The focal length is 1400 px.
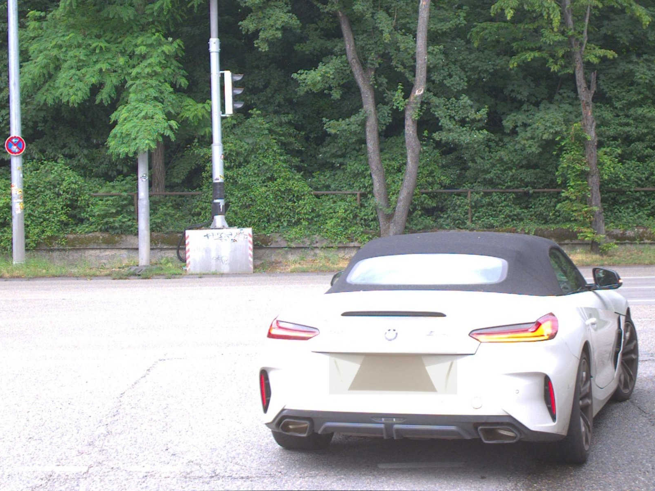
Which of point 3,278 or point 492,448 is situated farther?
point 3,278

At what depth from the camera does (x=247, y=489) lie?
771 cm

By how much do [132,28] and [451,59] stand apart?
7.31 meters

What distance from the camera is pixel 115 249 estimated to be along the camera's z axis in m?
31.2

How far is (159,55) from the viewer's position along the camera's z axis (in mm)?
31086

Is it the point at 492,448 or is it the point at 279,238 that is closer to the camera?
the point at 492,448

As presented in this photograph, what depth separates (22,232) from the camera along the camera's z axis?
3128 cm

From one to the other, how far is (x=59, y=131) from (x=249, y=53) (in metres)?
5.71

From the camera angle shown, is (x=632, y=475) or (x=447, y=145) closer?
(x=632, y=475)

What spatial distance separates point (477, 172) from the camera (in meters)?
32.8

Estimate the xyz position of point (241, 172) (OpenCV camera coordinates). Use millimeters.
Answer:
(-1942, -1630, 31689)

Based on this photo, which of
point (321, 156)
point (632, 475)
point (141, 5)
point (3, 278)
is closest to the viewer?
point (632, 475)

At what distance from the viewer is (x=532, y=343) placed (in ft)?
24.1

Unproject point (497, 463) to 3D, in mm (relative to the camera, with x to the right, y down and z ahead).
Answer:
(951, 1213, 7884)

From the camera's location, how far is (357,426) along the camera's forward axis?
7281mm

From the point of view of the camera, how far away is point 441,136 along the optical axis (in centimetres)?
3416

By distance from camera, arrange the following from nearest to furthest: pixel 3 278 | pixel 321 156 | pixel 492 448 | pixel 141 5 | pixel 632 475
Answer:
pixel 492 448, pixel 632 475, pixel 3 278, pixel 141 5, pixel 321 156

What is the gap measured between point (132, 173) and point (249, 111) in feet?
10.6

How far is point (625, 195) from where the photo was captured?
32026mm

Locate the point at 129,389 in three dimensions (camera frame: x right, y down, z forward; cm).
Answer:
(-163, 118, 1158)

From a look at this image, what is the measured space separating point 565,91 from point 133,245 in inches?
438

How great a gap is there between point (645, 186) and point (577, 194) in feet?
7.70

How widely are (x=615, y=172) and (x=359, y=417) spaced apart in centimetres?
2528
